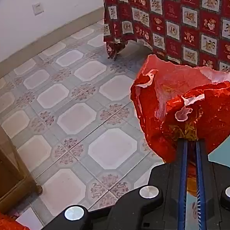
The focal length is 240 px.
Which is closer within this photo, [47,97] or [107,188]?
[107,188]

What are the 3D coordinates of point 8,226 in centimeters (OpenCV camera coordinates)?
(-40.0, 38.6, 71.6)

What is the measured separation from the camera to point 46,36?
1937 mm

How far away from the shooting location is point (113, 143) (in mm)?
1087

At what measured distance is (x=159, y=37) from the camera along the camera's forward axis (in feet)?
3.67

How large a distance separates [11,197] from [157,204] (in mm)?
982

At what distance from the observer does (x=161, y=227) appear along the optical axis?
68 millimetres

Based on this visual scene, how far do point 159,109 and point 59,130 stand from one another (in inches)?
45.87

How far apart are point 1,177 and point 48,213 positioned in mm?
234

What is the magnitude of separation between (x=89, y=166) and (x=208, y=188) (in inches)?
38.73

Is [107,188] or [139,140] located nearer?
[107,188]

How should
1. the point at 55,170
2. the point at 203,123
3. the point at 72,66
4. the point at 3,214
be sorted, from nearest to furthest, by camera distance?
the point at 203,123, the point at 3,214, the point at 55,170, the point at 72,66

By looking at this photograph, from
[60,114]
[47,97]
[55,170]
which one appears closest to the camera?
[55,170]

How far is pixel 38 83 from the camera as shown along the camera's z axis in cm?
160.9

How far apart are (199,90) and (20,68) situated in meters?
1.95

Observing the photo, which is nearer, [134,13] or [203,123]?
[203,123]

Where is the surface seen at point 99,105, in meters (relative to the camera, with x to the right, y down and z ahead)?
(-0.082, -0.050, 1.294)

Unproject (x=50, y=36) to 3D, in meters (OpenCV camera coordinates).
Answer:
(-0.594, -0.642, 1.961)

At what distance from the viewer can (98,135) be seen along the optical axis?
1145 millimetres

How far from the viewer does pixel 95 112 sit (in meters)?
1.26

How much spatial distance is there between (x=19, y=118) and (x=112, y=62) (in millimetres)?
705

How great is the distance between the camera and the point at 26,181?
35.82 inches

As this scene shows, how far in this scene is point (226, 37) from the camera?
2.584 ft
